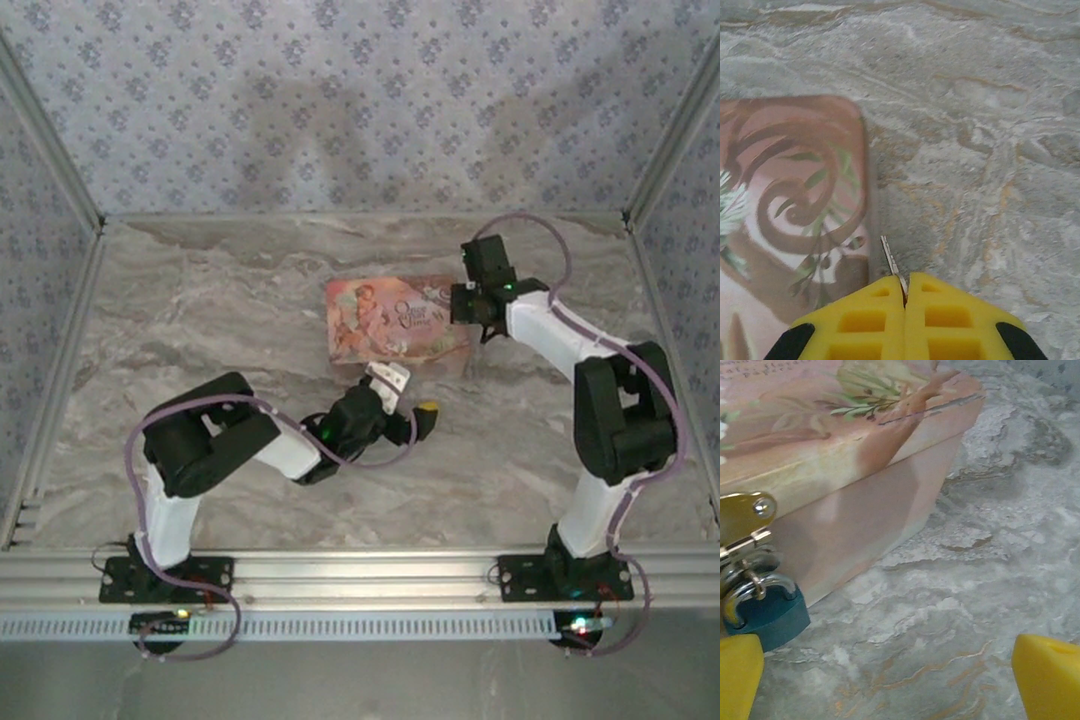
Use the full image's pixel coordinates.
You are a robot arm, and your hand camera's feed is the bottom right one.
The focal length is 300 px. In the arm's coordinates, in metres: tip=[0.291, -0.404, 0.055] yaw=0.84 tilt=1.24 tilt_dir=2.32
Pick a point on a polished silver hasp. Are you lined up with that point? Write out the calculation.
Polished silver hasp: pixel (725, 528)
Going straight down, the gripper lands at: (862, 685)
Error right in the picture ≈ -0.045 m
Error up in the picture ≈ 0.008 m
Picture right, in the arm's axes = (cos(yaw), sin(yaw)) = (cos(0.84), sin(0.84)) = (0.667, 0.745)
Picture up, in the arm's axes = (-sin(yaw), cos(yaw)) = (-0.745, 0.667)
Move = error right * picture right + error up * picture up = -0.045 * (0.667, 0.745) + 0.008 * (-0.745, 0.667) = (-0.036, -0.028) m
Target = tip + move = (0.291, -0.404) + (-0.036, -0.028) = (0.255, -0.432) m
Distance to move = sqrt((-0.036)^2 + (-0.028)^2) = 0.046 m
Lined up (within 0.02 m)? 0.046 >= 0.02, so no
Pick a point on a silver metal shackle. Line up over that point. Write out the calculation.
Silver metal shackle: pixel (778, 579)
Going straight down, the gripper lands at: (862, 685)
Error right in the picture ≈ -0.034 m
Error up in the picture ≈ 0.012 m
Picture right, in the arm's axes = (cos(yaw), sin(yaw)) = (cos(0.84), sin(0.84)) = (0.667, 0.745)
Picture up, in the arm's axes = (-sin(yaw), cos(yaw)) = (-0.745, 0.667)
Move = error right * picture right + error up * picture up = -0.034 * (0.667, 0.745) + 0.012 * (-0.745, 0.667) = (-0.032, -0.017) m
Target = tip + move = (0.291, -0.404) + (-0.032, -0.017) = (0.259, -0.421) m
Distance to move = sqrt((-0.032)^2 + (-0.017)^2) = 0.036 m
Lined up before moving (within 0.02 m)? 0.036 >= 0.02, so no
